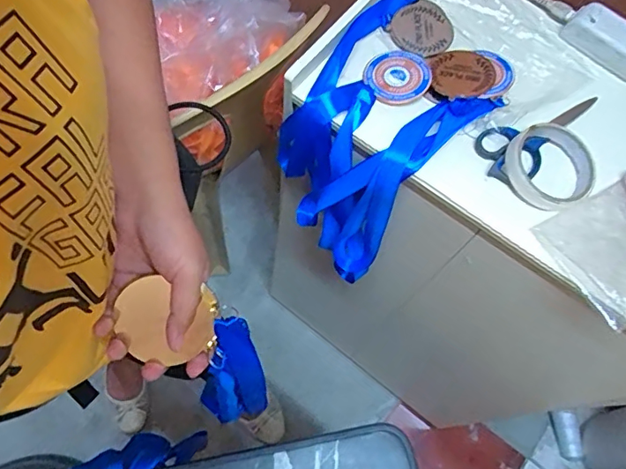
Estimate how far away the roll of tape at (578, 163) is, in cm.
52.8
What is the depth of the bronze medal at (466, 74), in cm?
58.2
